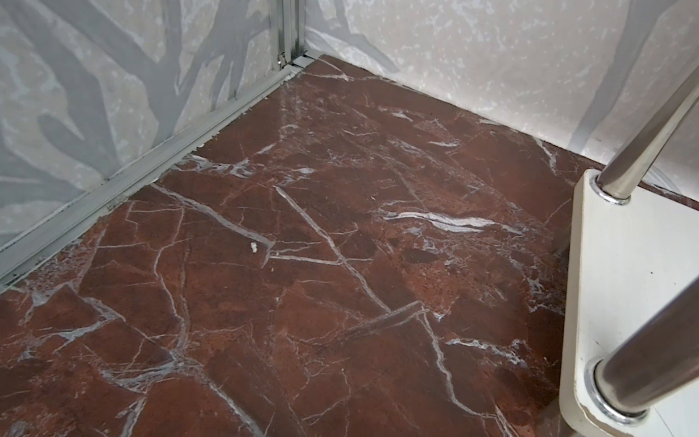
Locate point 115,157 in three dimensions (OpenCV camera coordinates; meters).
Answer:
(-0.209, -0.049, 0.391)

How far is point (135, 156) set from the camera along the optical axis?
1.342ft

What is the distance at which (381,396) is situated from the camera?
217 millimetres

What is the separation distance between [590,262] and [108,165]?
1.330 ft

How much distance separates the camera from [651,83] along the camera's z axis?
382 mm

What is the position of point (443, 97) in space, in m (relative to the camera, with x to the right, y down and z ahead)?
(0.126, -0.146, 0.498)

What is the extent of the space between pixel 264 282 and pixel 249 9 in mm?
346

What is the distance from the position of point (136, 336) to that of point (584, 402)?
0.786 feet

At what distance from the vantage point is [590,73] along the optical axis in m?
0.405

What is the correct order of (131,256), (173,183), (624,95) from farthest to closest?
1. (624,95)
2. (173,183)
3. (131,256)

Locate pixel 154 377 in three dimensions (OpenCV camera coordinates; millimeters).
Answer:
(-103, 81, 219)

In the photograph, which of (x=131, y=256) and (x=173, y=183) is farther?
(x=173, y=183)

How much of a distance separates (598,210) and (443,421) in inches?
6.77

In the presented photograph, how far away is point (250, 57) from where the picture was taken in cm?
51.1

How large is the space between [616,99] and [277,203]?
389 mm

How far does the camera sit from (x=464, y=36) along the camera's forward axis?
1.476 ft

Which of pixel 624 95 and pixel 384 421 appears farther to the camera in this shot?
pixel 624 95

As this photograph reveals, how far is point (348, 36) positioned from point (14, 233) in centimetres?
39.0

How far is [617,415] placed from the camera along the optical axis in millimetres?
150

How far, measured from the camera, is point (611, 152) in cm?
43.5

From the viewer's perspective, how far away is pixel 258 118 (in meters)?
0.394

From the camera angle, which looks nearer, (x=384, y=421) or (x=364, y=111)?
(x=384, y=421)

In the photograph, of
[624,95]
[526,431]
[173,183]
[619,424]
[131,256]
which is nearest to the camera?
[619,424]
